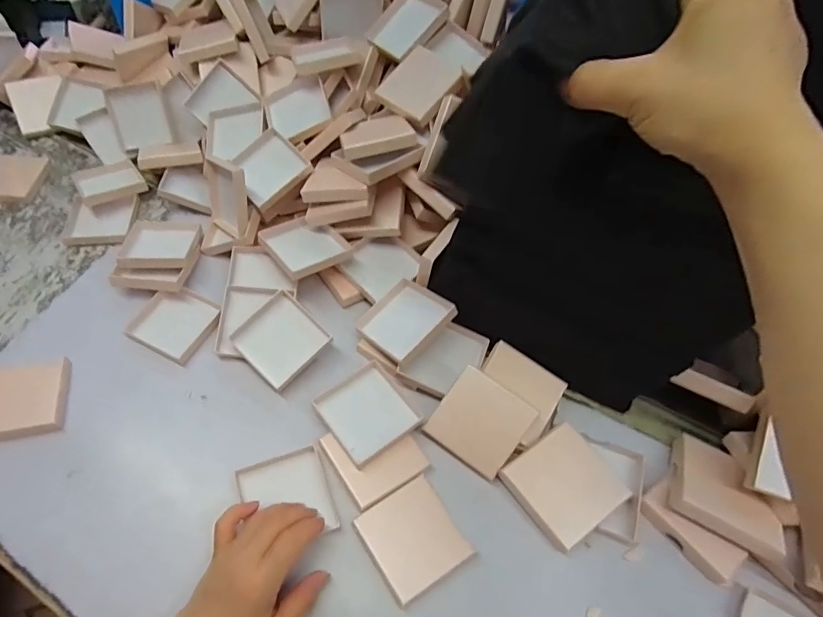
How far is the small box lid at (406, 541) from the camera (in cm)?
39.0
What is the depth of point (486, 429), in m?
0.418
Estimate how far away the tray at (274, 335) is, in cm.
47.1
